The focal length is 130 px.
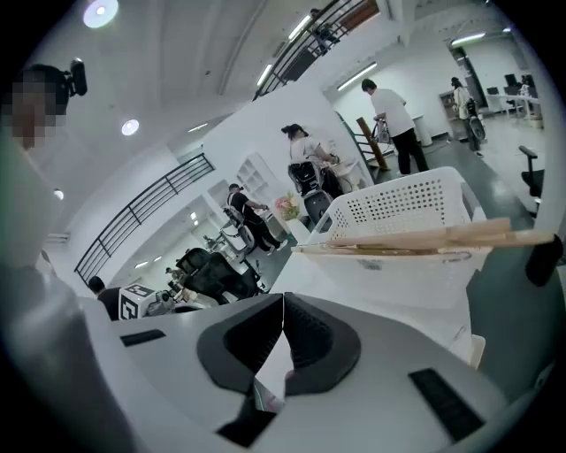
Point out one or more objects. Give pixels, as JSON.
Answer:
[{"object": "hangers", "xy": [424, 238]}]

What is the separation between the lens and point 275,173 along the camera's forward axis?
2.74m

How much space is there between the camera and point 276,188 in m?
2.85

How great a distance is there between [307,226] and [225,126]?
298.9 cm

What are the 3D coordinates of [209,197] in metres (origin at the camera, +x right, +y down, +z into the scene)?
(-2.508, -1.011, 4.078)

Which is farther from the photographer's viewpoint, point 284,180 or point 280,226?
point 280,226

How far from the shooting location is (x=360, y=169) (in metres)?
1.60

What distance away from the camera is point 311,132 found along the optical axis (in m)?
1.72

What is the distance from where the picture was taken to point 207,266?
106.3 cm

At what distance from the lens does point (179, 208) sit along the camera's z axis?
351.8cm

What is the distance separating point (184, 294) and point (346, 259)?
4.63 meters

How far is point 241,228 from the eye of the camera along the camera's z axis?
8.502 ft

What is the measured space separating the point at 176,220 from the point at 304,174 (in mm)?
4384

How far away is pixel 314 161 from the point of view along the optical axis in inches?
51.32

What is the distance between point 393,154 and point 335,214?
13.230 feet

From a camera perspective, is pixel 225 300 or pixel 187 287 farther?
pixel 225 300

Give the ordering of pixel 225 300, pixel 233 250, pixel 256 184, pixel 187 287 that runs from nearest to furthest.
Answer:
pixel 187 287
pixel 225 300
pixel 256 184
pixel 233 250

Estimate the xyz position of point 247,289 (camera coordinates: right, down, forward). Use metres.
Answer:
(-0.385, 0.643, 1.295)
